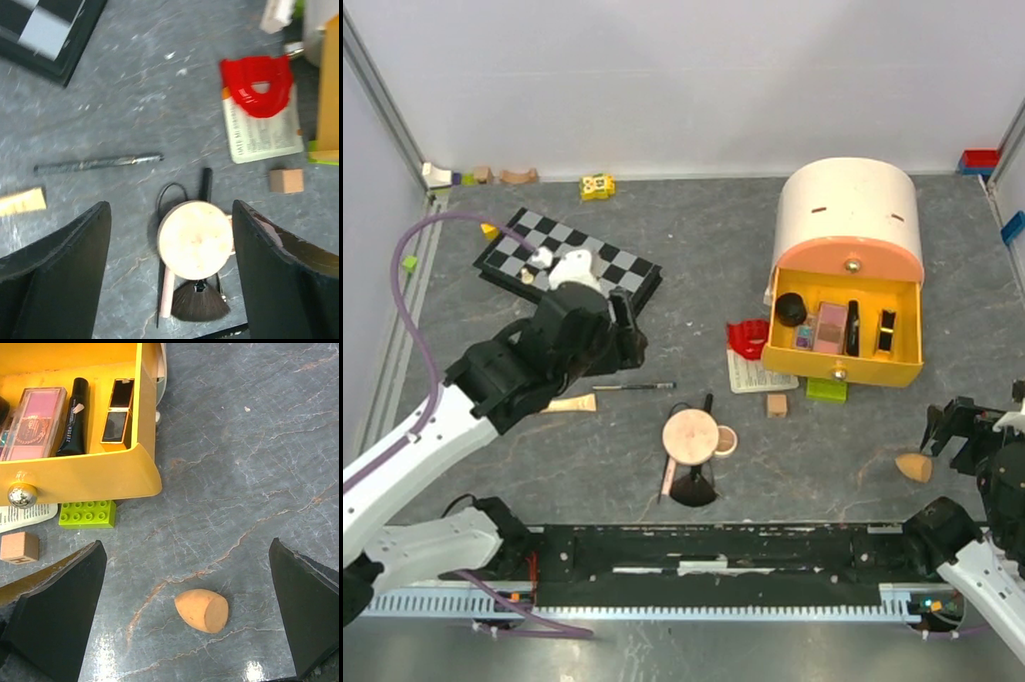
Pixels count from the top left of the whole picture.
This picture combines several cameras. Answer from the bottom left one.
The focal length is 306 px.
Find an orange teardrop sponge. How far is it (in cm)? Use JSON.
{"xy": [202, 610], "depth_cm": 29.0}
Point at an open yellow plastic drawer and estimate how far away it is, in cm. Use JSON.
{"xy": [33, 477], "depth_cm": 24.2}
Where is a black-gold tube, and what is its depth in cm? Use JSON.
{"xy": [119, 419], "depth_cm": 28.7}
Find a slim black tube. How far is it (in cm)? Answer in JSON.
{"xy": [75, 417], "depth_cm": 30.2}
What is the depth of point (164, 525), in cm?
37.0
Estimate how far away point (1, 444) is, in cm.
31.1
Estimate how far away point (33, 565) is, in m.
0.37
